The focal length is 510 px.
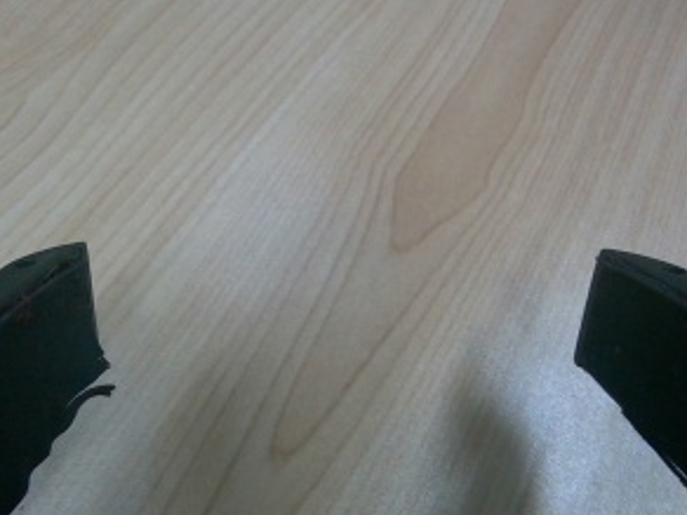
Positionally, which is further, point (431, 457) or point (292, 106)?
point (292, 106)

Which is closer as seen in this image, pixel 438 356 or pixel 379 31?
pixel 438 356

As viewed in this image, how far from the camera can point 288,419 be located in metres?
0.112

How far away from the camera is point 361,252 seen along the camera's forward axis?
0.135 metres

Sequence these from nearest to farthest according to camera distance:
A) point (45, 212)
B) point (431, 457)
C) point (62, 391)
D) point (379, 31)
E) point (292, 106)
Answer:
point (62, 391), point (431, 457), point (45, 212), point (292, 106), point (379, 31)

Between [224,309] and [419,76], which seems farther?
[419,76]

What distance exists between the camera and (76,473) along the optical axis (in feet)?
0.341

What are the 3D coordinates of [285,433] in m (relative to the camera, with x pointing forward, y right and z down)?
(0.111, -0.013, 0.038)

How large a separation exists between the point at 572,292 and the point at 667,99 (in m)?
0.080

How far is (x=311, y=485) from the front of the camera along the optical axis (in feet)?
0.348

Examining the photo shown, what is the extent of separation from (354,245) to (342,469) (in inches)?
2.17

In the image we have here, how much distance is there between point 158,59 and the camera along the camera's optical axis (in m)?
0.169

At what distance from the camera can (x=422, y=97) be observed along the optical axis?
16.4 centimetres

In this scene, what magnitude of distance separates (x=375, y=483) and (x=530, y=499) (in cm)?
3.1

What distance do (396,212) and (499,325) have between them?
0.129 feet

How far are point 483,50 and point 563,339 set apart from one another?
0.337 feet

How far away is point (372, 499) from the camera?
106 millimetres

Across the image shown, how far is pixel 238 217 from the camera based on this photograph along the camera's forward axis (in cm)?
13.9

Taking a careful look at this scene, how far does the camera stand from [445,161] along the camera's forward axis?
0.497 feet

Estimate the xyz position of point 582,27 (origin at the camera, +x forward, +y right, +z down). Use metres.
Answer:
(0.184, 0.082, -0.080)

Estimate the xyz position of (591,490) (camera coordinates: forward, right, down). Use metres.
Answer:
(0.110, 0.050, 0.047)

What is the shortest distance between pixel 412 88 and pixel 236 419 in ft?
0.378

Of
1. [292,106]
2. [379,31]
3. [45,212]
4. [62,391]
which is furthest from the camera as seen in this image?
[379,31]
